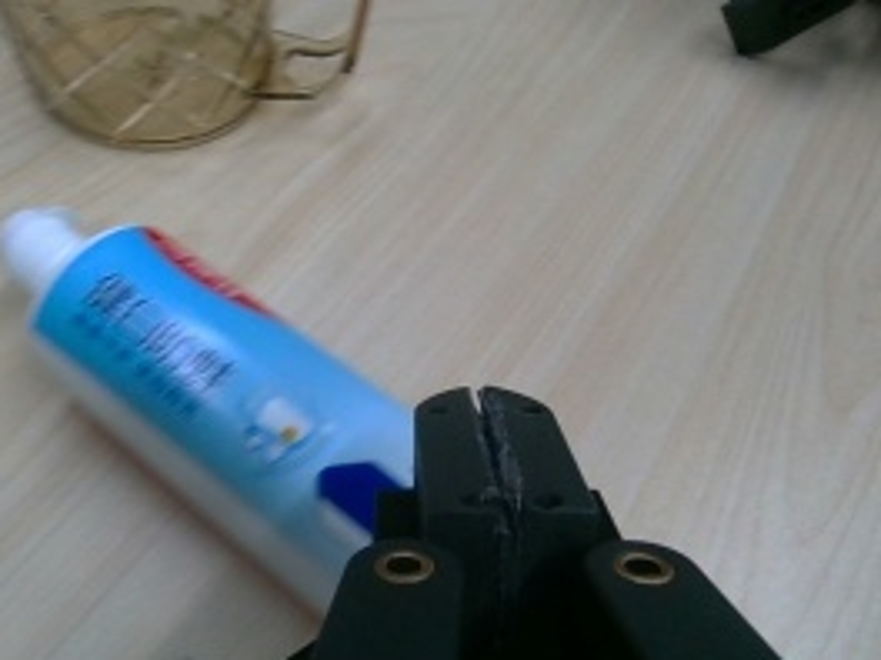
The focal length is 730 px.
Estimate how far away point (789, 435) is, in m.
0.187
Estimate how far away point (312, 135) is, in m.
0.219
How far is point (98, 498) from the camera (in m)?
0.152
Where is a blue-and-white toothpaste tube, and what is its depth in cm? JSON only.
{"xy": [255, 421], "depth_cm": 13.0}
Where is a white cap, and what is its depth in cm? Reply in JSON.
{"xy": [38, 238], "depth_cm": 15.2}
